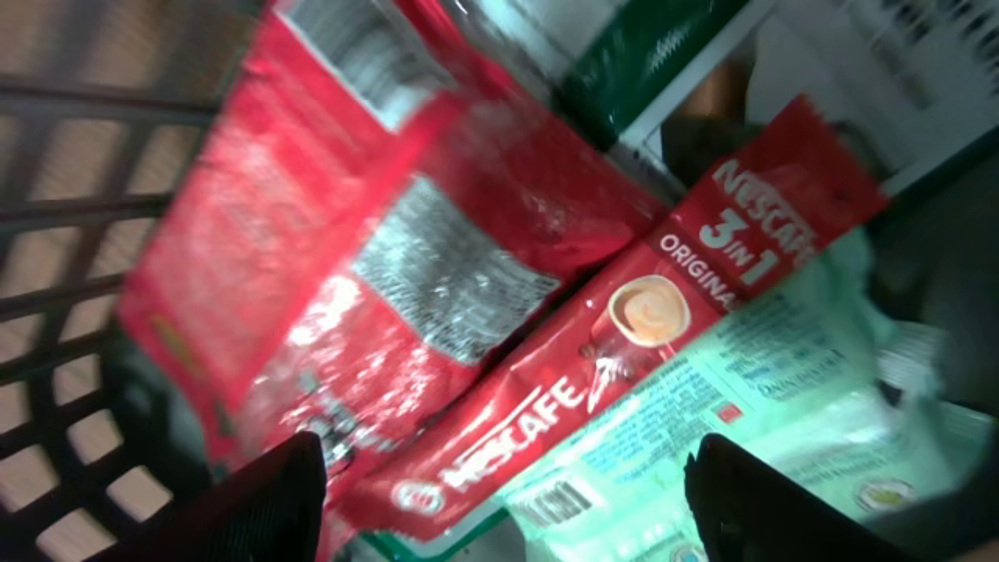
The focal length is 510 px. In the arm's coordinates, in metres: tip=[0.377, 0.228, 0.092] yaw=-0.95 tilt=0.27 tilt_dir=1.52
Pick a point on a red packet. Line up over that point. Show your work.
Red packet: pixel (785, 194)
Going straight down, the gripper lands at: (527, 383)
Gap right in the image ≈ 0.052 m
Gap up in the image ≈ 0.048 m
Image right, in the arm's axes = (cos(yaw), sin(yaw)) = (cos(-0.95), sin(-0.95)) = (0.582, -0.813)
Image up, in the arm's axes = (-sin(yaw), cos(yaw)) = (0.813, 0.582)
Move = gap right × image right + gap up × image up = 0.052 × (0.582, -0.813) + 0.048 × (0.813, 0.582) = (0.069, -0.014) m
Goal = tip + move = (0.377, 0.228) + (0.069, -0.014) = (0.446, 0.214) m
Distance to move = √(0.069² + (-0.014)²) = 0.070 m
Lined up already (within 0.02 m)? 0.070 ≥ 0.02, so no
